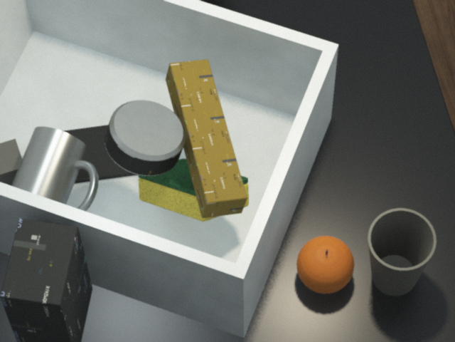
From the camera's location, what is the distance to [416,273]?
1701 millimetres

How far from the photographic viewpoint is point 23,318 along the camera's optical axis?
5.361 feet

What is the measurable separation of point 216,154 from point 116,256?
15.4 cm

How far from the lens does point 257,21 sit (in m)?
1.735

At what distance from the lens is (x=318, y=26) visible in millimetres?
1931

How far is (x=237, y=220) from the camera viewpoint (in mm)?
1808

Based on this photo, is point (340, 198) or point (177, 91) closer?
point (177, 91)

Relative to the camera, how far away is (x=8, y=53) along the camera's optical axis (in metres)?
1.864

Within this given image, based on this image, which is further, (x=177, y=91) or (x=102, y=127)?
(x=102, y=127)

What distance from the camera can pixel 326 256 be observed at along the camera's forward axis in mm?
1724

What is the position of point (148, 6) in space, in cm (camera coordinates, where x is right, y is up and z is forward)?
(-9.1, 18.7, 177.4)

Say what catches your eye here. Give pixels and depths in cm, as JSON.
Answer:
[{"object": "mug", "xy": [55, 167], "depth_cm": 175.4}, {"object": "cup", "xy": [399, 249], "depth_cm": 177.4}]

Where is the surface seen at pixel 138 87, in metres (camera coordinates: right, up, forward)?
(-0.108, 0.101, 1.890)

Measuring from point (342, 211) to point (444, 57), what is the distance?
1214 mm

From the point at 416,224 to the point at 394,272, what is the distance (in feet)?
0.221

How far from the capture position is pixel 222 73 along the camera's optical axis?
184.6 cm

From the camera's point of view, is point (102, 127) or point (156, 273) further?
point (102, 127)

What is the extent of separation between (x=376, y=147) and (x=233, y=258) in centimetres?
22.5
